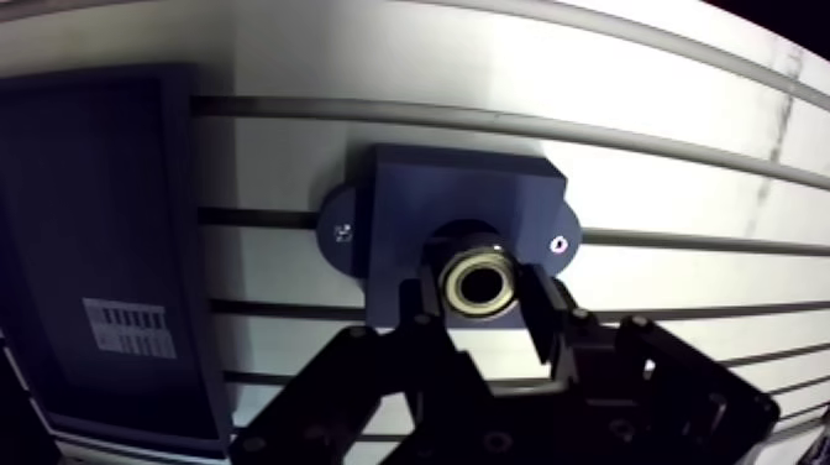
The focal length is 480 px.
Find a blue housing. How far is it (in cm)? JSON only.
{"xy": [460, 187], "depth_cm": 17.5}
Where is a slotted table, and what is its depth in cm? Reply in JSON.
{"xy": [692, 155], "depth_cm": 20.7}
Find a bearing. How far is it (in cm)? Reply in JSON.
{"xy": [482, 283], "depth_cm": 17.8}
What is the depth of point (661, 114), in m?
0.190
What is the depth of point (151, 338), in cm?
22.2
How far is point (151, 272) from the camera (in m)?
0.204
